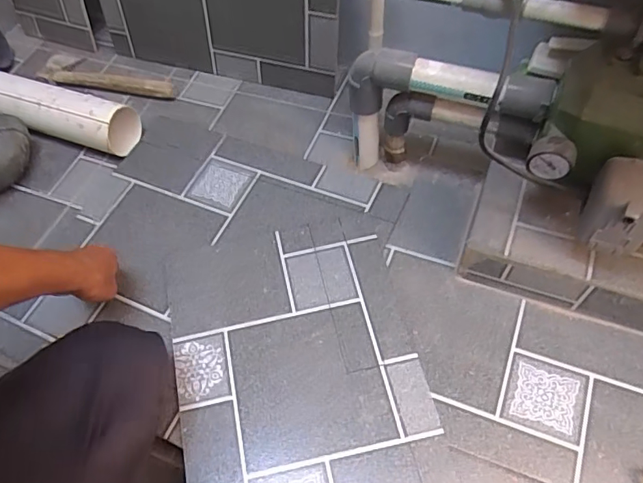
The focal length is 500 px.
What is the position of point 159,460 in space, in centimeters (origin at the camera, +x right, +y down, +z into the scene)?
(-23.5, 31.7, 69.1)

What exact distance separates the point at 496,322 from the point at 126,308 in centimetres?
53.7

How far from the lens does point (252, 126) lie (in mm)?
914

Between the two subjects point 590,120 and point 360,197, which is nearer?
point 590,120

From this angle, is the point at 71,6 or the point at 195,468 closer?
the point at 195,468

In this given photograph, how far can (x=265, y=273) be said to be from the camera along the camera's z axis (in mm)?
739

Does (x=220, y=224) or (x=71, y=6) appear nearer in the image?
(x=220, y=224)

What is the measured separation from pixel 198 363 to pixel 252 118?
48.3cm

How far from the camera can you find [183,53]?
39.35 inches

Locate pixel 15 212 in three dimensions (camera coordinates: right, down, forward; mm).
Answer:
(-549, -50, 871)

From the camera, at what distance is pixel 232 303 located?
71.0cm

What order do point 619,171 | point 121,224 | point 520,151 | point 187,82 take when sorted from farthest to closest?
point 187,82
point 121,224
point 520,151
point 619,171

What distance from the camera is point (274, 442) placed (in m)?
0.604

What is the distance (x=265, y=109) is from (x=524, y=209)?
50.4cm

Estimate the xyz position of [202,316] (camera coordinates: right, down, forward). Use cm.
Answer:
(-17.2, 10.9, 69.9)

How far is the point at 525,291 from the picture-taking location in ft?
2.312

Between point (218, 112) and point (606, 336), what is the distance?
0.754 metres

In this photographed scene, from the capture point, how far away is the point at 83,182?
87.9 centimetres

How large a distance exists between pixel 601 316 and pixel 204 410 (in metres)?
0.545

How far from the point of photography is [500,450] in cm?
60.4

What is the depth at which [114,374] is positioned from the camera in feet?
1.591

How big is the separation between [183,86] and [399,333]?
673mm

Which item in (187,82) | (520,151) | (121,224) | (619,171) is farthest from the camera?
(187,82)
